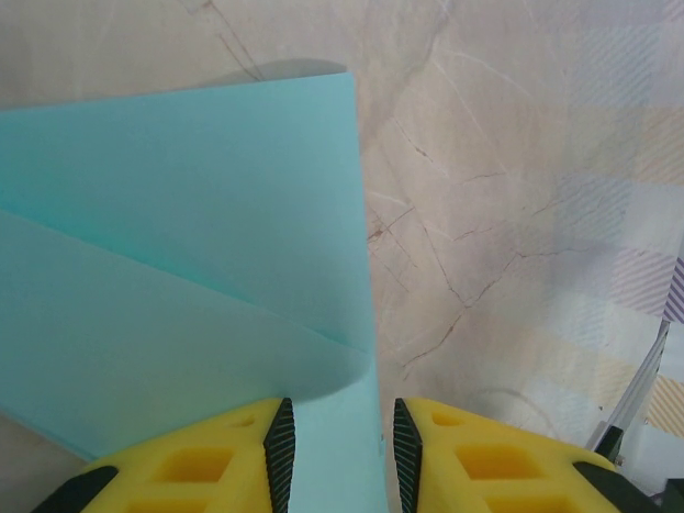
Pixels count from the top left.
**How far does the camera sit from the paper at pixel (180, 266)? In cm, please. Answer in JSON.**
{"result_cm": 6.9}

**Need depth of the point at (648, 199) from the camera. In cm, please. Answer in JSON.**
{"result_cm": 29.9}

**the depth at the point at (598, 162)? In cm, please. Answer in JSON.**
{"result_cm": 20.5}

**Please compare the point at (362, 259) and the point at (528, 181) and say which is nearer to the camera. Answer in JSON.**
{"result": "point at (362, 259)"}

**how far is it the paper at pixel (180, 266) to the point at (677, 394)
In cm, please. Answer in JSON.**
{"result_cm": 72.5}

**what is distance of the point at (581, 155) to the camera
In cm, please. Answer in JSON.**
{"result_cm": 18.6}

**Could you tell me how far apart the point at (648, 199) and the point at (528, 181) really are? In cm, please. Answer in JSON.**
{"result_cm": 20.6}

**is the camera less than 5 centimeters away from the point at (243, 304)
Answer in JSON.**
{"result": false}

